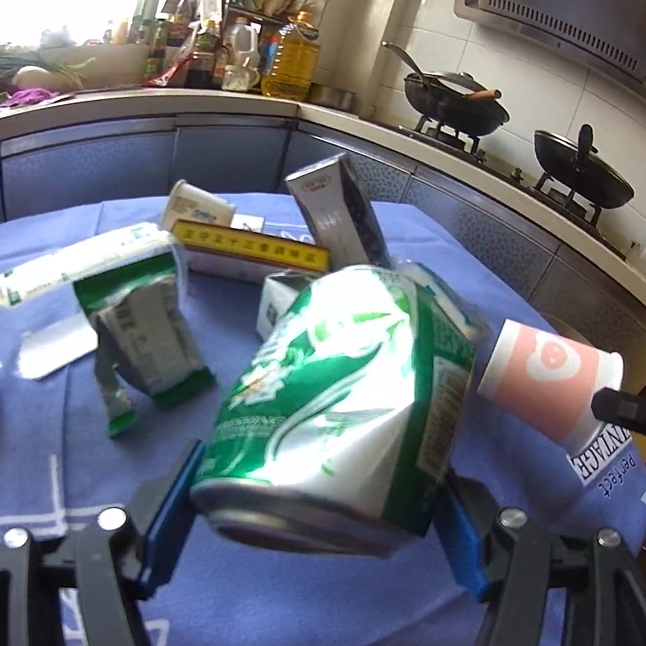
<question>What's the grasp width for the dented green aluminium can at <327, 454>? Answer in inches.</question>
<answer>2.4 in.</answer>
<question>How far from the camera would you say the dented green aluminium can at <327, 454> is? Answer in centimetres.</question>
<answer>7.3 cm.</answer>
